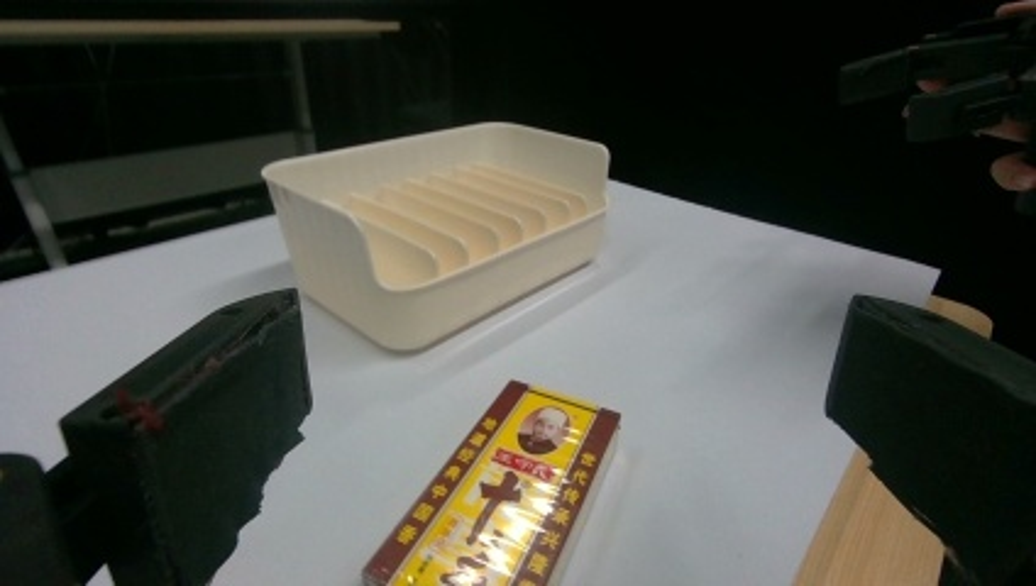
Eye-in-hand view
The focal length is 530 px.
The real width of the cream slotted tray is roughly 24.1 cm.
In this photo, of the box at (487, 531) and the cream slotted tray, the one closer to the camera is the box.
